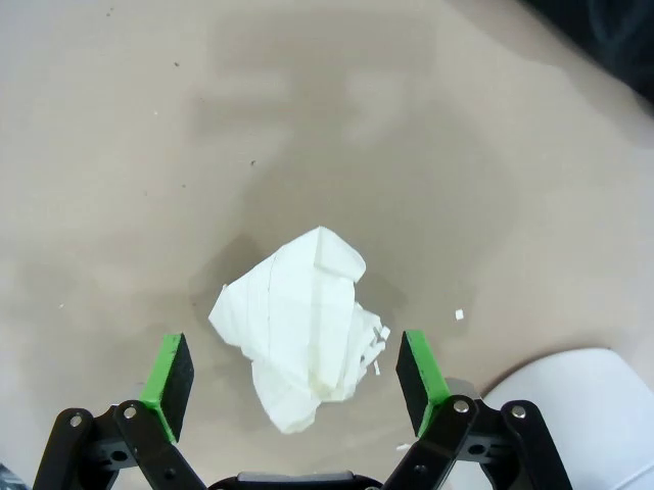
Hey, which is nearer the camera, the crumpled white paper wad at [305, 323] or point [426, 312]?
The crumpled white paper wad at [305, 323] is in front.

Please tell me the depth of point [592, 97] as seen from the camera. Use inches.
4.8 inches from the camera.

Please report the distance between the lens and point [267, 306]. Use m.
The camera is 0.107 meters from point [267, 306].

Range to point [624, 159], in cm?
It's 13.3 centimeters away.

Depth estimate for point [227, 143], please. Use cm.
About 12.2 centimeters from the camera.

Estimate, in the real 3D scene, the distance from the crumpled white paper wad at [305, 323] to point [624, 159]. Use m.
About 0.165 meters apart.

